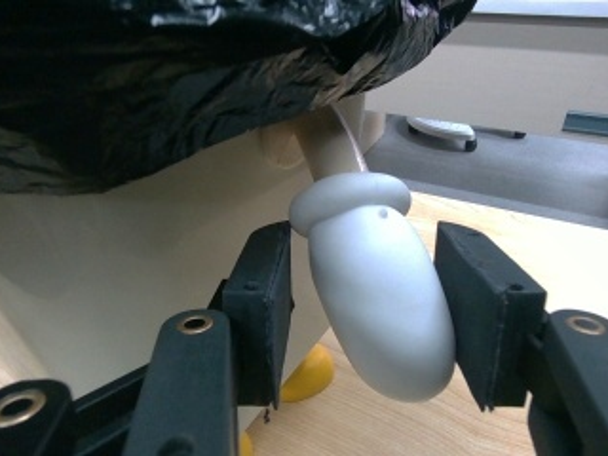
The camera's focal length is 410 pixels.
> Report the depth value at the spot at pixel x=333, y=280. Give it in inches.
3.0 in
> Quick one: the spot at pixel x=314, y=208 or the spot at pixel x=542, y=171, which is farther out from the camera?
The spot at pixel x=542, y=171
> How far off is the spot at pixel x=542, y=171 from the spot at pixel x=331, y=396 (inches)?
70.7 in
